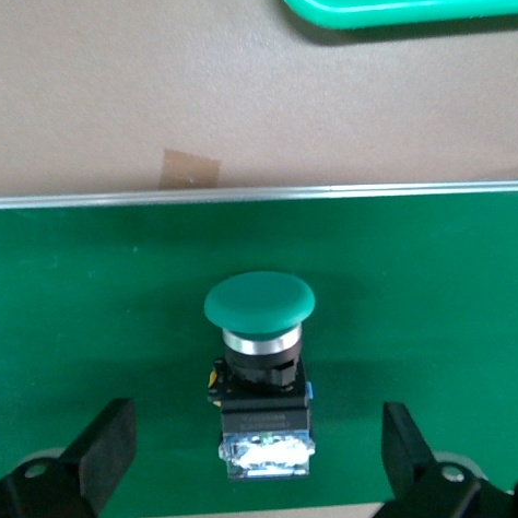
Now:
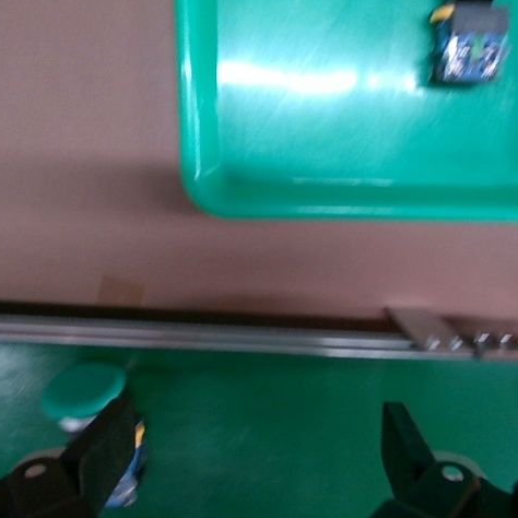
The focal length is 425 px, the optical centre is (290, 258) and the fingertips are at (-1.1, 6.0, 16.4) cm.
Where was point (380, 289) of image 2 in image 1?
out of view
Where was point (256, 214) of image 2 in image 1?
[373, 22]
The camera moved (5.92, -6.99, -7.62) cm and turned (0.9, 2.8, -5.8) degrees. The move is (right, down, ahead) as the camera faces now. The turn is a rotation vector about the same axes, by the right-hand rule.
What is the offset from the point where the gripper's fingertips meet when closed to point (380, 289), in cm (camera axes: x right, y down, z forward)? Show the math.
Same point in image 1: out of view, so can't triangulate
Depth ≈ 30.7 cm
Right of the camera = (x − centre x) × depth / focal length = (380 − 290) × 30.7 / 425 = 6.5 cm
Down from the camera = (y − centre y) × depth / focal length = (289 − 258) × 30.7 / 425 = 2.2 cm
From the fingertips = (right, down, depth) − fingertips = (6.5, 2.2, 30.7) − (-1.1, 6.0, 16.4) = (7.6, -3.8, 14.3) cm
Between the fingers? no
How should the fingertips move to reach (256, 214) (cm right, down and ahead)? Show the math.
Same point in image 1: (373, 22)
Lens distortion: small
With the camera's turn undone = (373, 22) rotated by (-0.9, -2.8, 5.8) degrees = (374, 41)
Disparity in y = 41 − 214 = -173 px
Pixels from centre = 41 − 258 = -217 px
Depth = (focal length × move down − pixels from centre × move ahead) / disparity = (425 × (-6.99) − (-217) × (-7.62)) / (-173) = (-2970.75 − 1653.54) / (-173) = -4624.29 / (-173) = 26.7 cm
Right of the camera = (x − centre x) × depth / focal length = (256 − 290) × 26.7 / 425 = -2.1 cm
Down from the camera = (y − centre y) × depth / focal length = (214 − 258) × 26.7 / 425 = -2.8 cm
From the fingertips = (right, down, depth) − fingertips = (-2.1, -2.8, 26.7) − (-1.1, 6.0, 16.4) = (-1.0, -8.8, 10.3) cm
Between the fingers? no
